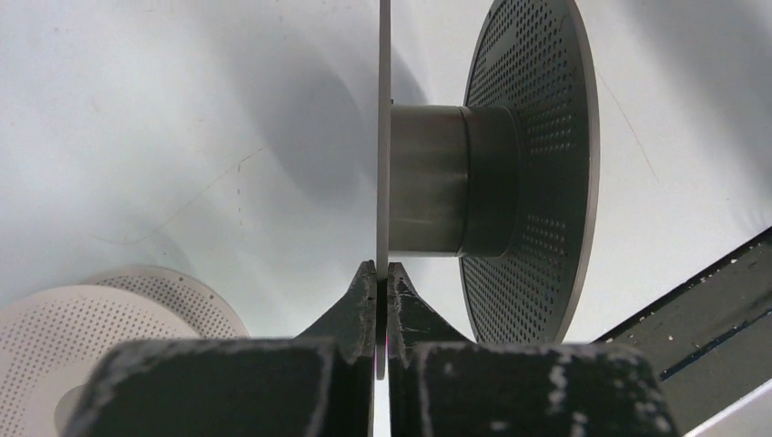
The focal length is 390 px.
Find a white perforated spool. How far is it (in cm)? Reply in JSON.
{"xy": [165, 286], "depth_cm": 33.4}
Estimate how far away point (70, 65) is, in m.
0.32
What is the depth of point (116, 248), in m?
0.33
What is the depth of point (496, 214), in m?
0.17
